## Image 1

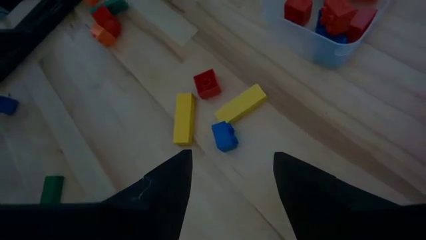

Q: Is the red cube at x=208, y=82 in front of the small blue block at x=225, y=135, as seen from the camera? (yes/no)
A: no
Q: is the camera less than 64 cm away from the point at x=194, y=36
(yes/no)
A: yes
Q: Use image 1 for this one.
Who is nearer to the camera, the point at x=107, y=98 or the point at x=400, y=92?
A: the point at x=400, y=92
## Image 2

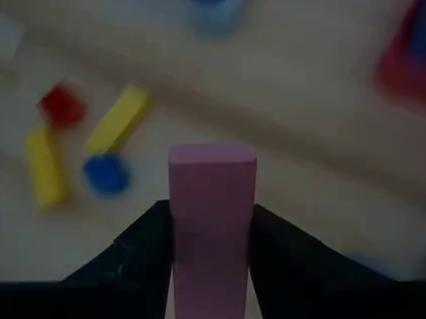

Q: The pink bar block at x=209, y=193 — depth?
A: about 8.9 cm
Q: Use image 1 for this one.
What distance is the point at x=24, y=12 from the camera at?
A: about 51.8 cm
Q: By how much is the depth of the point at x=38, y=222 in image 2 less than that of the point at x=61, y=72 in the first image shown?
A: 13.4 cm
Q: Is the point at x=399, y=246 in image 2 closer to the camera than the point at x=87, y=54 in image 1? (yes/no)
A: yes
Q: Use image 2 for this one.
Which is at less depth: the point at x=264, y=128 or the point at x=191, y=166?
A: the point at x=191, y=166
